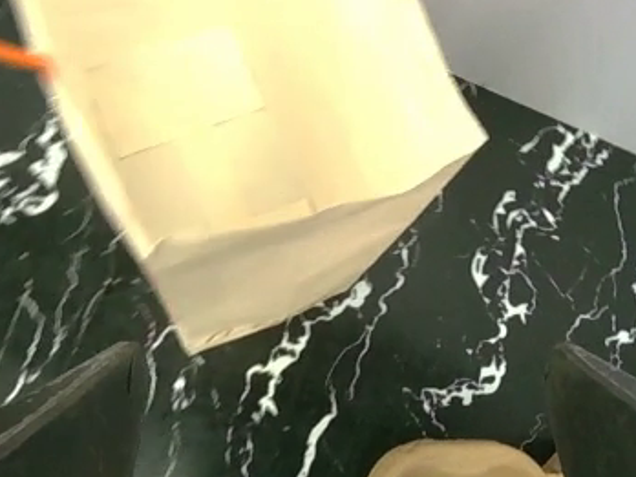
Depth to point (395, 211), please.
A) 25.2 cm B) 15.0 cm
A) 25.2 cm

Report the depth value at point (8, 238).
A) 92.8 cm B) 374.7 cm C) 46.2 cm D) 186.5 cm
C) 46.2 cm

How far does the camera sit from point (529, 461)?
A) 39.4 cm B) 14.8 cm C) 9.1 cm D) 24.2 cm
A) 39.4 cm

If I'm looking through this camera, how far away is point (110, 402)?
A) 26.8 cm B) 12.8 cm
B) 12.8 cm

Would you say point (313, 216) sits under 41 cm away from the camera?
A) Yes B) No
A) Yes

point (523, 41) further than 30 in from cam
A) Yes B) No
B) No

